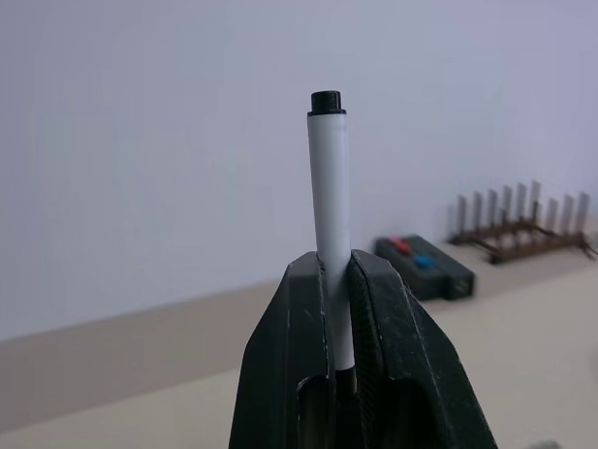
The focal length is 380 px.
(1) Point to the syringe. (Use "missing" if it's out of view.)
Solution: missing
(2) From where this photo was taken, how far away is the surface at (382, 273)?
Solution: The z-distance from the camera to the surface at (382, 273) is 3.2 in.
(3) hey which is further back, the surface at (242, 388) or the surface at (464, 207)
Solution: Checking the surface at (242, 388) against the surface at (464, 207), the farther from the camera turns out to be the surface at (464, 207).
(4) How much distance separates the camera from the white marker? (Use "missing" if it's out of view.)
Solution: The white marker has a depth from the camera of 3.6 in.
